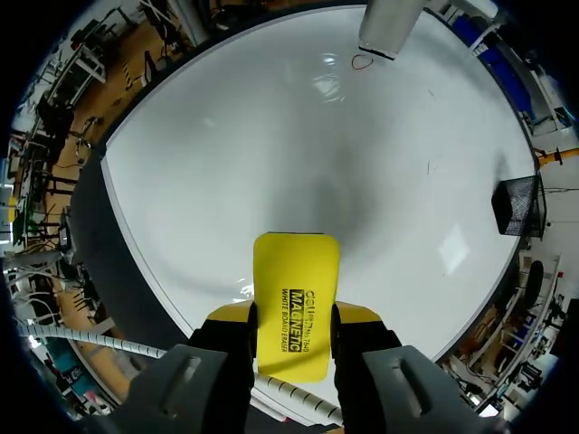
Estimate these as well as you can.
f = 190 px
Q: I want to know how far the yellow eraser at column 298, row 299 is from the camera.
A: Approximately 10 centimeters.
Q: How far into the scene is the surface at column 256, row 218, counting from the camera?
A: Approximately 17 centimeters.
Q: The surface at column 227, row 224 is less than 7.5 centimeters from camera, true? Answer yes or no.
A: No.
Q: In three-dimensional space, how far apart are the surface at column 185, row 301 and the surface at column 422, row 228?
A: Approximately 27 centimeters.
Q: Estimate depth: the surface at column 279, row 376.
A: Approximately 10 centimeters.
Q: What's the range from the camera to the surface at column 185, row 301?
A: Approximately 17 centimeters.
